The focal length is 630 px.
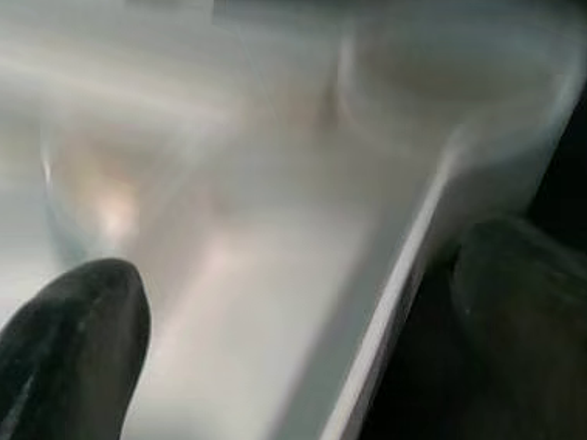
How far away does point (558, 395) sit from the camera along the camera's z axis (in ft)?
0.26

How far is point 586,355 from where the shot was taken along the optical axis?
7.4cm

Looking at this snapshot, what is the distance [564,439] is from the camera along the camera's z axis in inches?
3.11

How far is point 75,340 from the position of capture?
0.233 feet

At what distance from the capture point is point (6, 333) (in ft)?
0.24
